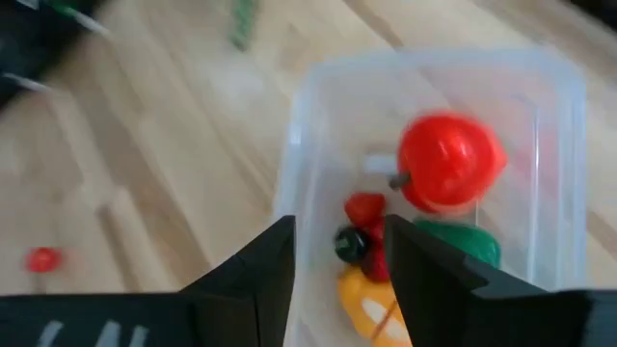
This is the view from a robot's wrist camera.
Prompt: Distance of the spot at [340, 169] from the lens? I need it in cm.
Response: About 23.9 cm.

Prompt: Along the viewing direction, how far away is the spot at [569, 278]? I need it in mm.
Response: I'd say 180 mm.

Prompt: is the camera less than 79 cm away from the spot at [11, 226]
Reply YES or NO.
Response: YES

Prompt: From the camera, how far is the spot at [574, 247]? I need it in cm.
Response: Its depth is about 18.2 cm.

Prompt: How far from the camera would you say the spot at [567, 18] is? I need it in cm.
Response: I'd say 20.9 cm.

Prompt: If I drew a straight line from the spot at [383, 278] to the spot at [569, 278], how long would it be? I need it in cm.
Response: Looks like 10.7 cm.

